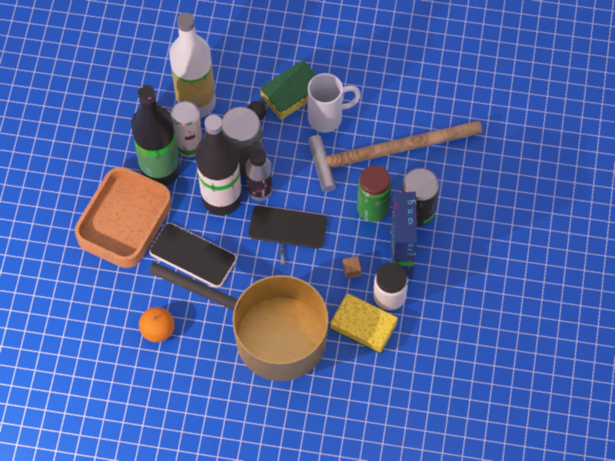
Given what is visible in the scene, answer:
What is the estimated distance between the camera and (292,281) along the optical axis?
3.125 meters

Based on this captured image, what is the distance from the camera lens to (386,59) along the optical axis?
3.410 metres

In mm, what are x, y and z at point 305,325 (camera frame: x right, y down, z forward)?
(-4, 174, 3172)

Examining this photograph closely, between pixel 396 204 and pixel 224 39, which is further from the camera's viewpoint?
pixel 224 39

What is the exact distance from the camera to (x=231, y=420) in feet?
10.175

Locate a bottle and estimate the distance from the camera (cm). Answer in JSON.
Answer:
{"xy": [192, 67], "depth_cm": 318.4}

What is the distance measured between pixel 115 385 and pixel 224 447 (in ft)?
0.755

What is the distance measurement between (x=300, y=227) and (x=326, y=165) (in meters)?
0.131

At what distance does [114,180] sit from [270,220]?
309 mm

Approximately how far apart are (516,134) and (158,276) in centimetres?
76.0

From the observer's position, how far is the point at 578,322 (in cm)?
317.7

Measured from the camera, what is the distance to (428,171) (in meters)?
3.170

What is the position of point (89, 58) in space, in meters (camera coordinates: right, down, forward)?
(-0.429, -0.340, 3.415)

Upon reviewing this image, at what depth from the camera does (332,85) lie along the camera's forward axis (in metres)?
3.295

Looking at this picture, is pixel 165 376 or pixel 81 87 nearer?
pixel 165 376

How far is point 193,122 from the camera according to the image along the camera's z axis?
10.514ft

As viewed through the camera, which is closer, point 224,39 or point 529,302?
point 529,302

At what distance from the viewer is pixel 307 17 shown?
11.322 ft
